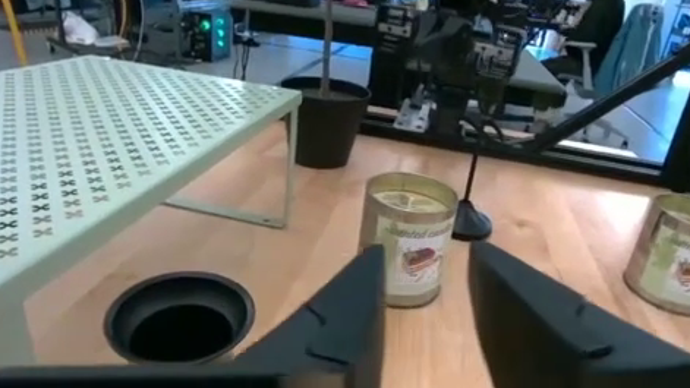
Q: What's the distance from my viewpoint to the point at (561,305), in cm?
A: 7.1 cm
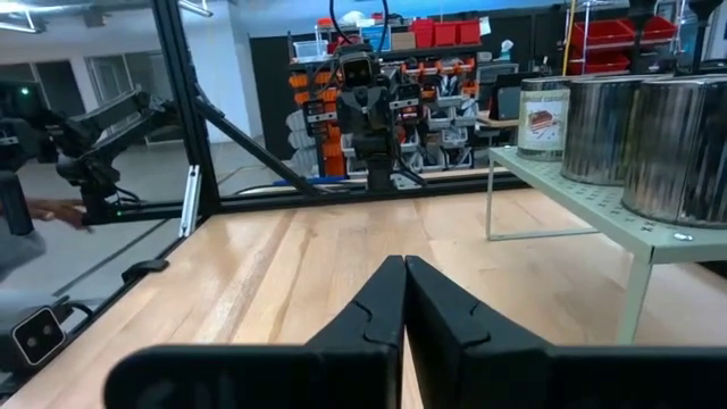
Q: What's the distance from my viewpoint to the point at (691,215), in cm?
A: 22.5 cm
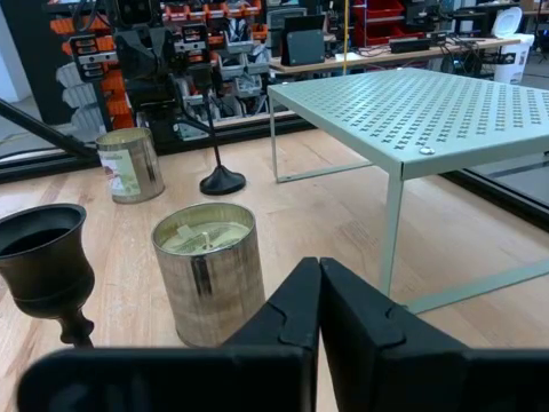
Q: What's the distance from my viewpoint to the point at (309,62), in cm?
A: 224.5 cm
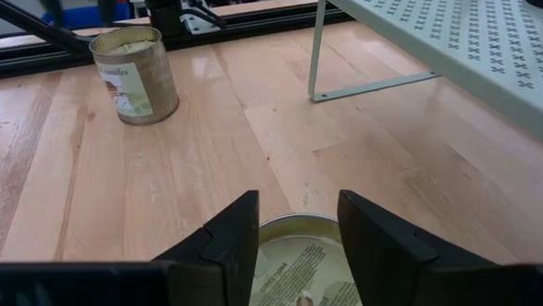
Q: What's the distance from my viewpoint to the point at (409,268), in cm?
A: 6.2 cm
